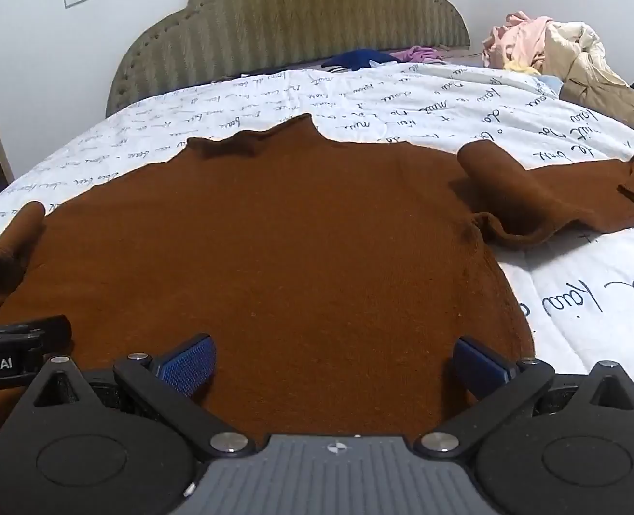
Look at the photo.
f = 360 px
Operator: Farther one, point x=223, y=283 or point x=260, y=422?
Robot: The farther one is point x=223, y=283.
Operator: For point x=44, y=145 and point x=455, y=172, whose distance to the camera is larger?
Robot: Point x=44, y=145, by depth.
Operator: What is the distance between the camera and point x=270, y=224?
Robot: Somewhere near 27.9 cm.
Operator: distance from point x=455, y=172 to point x=44, y=145?
Robot: I'd say 138.7 cm.
Operator: What's the depth to point x=553, y=353?
Robot: I'd estimate 15.7 cm.
Operator: Can you measure point x=553, y=353 to point x=270, y=224?
Robot: Looks like 21.7 cm.
Operator: How far does point x=223, y=283 sit from point x=161, y=21?
Robot: Best guess: 129.4 cm.
